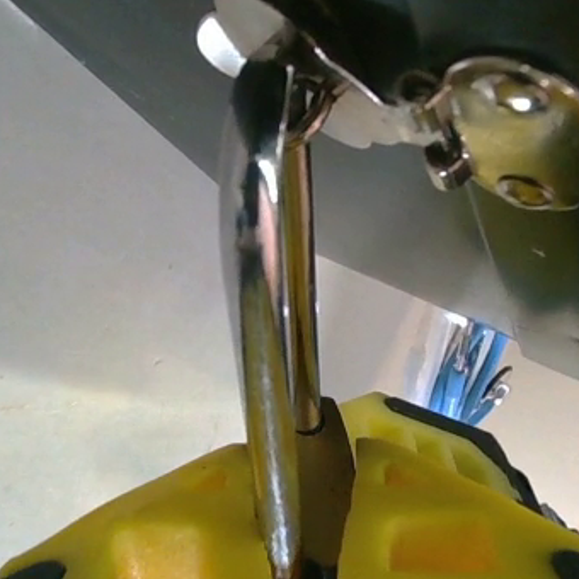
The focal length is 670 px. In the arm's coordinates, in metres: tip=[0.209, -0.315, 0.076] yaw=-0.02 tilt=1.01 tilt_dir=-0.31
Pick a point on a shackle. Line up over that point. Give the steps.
Shackle: at (269, 321)
Spot straight below the gripper: (24, 315)
Gap right in the image: about -0.009 m, after correcting for the viewing angle (in raw pixels, the point is right of the landing spot)
Gap up in the image: about 0.042 m
Image right, in the arm's axes = (cos(yaw), sin(yaw)) = (cos(-0.02), sin(-0.02)) = (1.000, -0.020)
Image up, in the arm's axes = (-sin(yaw), cos(yaw)) = (0.020, 1.000)
Move = gap right * image right + gap up * image up = -0.009 * (1.000, -0.020) + 0.042 * (0.020, 1.000) = (-0.008, 0.042) m
New position = tip + move = (0.209, -0.315) + (-0.008, 0.042) = (0.201, -0.273) m
Length of the move = sqrt((-0.008)^2 + 0.042^2) = 0.043 m
Lined up before the move (within 0.02 m)? 0.043 >= 0.02, so no
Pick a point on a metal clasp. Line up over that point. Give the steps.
Metal clasp: at (525, 142)
Spot straight below the gripper: (24, 315)
Gap right in the image: about 0.010 m
Gap up in the image: about 0.055 m
Image right, in the arm's axes = (cos(yaw), sin(yaw)) = (cos(-0.02), sin(-0.02)) = (1.000, -0.020)
Image up, in the arm's axes = (-sin(yaw), cos(yaw)) = (0.020, 1.000)
Move = gap right * image right + gap up * image up = 0.010 * (1.000, -0.020) + 0.055 * (0.020, 1.000) = (0.011, 0.055) m
New position = tip + move = (0.209, -0.315) + (0.011, 0.055) = (0.220, -0.260) m
Length of the move = sqrt(0.011^2 + 0.055^2) = 0.056 m
Lined up before the move (within 0.02 m)? 0.056 >= 0.02, so no
